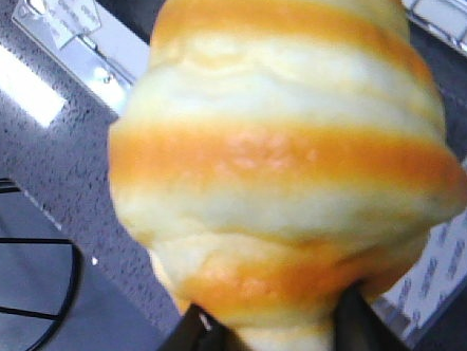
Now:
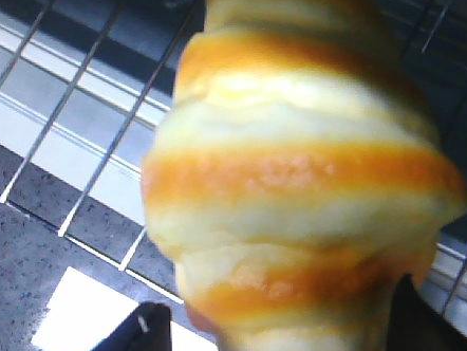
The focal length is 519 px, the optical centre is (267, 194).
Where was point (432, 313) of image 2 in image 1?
on the gripper
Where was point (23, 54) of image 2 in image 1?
out of view
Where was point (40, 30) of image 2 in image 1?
out of view
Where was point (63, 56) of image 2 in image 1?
out of view
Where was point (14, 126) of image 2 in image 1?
out of view
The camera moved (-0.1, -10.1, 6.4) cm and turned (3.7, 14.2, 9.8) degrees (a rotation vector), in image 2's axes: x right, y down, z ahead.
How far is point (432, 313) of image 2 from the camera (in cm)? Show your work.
Same point in image 1: it moves with the camera, so can't triangulate
Estimated depth ≈ 10.1 cm
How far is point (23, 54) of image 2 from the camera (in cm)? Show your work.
Same point in image 1: out of view, so can't triangulate
Estimated depth ≈ 22.0 cm
